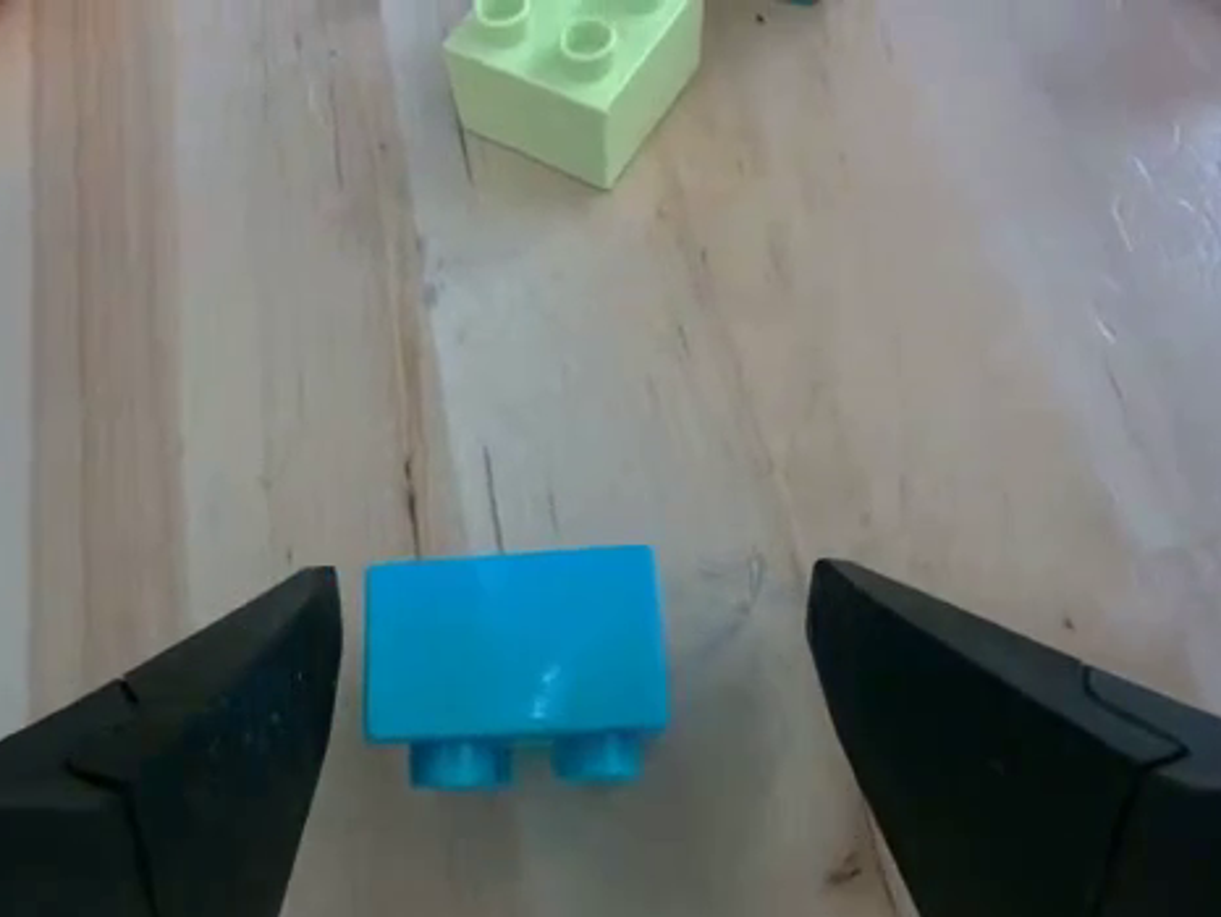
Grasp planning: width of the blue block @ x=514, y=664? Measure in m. Around 0.020 meters, I'd say.
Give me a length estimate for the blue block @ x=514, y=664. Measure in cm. Probably 3.1 centimeters.
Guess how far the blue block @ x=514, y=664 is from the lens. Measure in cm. I'd say 8.9 centimeters.
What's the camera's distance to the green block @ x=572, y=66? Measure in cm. Depth: 13.1 centimeters.
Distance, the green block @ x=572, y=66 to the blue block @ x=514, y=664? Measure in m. Close to 0.093 meters.
